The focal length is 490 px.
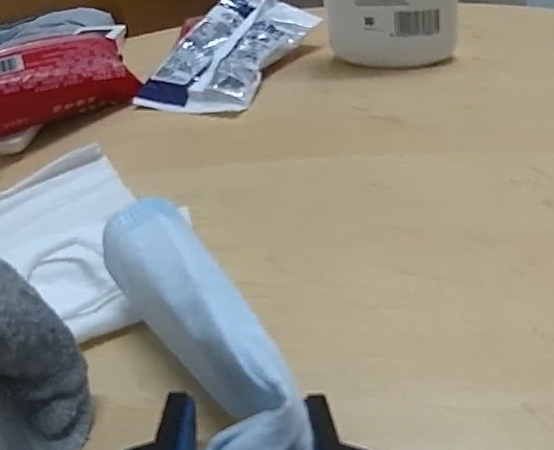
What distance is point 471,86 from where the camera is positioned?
26.1 cm

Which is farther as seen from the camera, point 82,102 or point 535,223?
point 82,102

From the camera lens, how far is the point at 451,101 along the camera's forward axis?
0.250m

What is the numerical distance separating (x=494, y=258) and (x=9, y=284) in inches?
6.18

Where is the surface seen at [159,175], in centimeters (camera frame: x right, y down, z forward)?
(-5.7, -2.5, 23.5)

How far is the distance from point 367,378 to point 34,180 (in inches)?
7.96

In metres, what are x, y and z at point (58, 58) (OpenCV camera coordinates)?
(-0.135, -0.109, 0.276)

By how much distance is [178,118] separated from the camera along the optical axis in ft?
0.902

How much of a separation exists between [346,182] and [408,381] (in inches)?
3.81

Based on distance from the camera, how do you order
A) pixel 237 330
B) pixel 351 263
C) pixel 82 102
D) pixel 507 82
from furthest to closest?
pixel 82 102 → pixel 507 82 → pixel 351 263 → pixel 237 330

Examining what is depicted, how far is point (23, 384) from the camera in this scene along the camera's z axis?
0.115 meters

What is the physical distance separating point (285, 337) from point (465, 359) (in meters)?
0.058

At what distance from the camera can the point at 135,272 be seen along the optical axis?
0.128m

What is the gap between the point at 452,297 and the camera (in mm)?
157

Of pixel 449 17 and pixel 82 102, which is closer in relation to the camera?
pixel 449 17

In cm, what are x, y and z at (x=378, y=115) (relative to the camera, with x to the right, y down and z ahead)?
(5.2, -5.7, 24.7)

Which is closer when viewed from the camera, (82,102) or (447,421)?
(447,421)

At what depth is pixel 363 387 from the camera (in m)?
0.137

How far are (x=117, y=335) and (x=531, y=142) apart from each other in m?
0.205

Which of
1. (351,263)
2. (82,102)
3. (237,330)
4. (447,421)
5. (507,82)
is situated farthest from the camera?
(82,102)

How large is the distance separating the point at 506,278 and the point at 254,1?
256 millimetres

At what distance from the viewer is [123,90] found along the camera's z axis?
0.296m

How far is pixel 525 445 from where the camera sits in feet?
0.377
